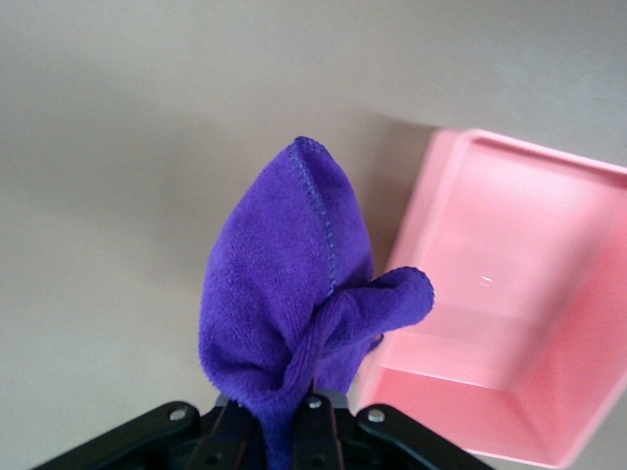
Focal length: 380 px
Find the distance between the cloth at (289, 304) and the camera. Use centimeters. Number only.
12.5
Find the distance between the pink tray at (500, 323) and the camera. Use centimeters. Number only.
45.8
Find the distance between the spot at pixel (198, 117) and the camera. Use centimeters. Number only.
37.7
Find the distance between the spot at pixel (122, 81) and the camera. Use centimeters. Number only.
36.4
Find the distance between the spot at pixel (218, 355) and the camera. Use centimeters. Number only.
12.0
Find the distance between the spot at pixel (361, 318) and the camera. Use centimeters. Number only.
14.6
